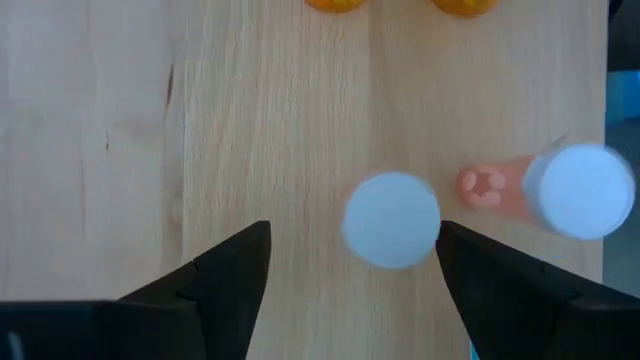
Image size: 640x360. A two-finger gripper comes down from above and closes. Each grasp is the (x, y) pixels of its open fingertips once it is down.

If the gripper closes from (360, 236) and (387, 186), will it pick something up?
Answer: No

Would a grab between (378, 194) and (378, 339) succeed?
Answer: No

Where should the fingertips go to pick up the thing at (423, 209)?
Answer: [[340, 270], [407, 151]]

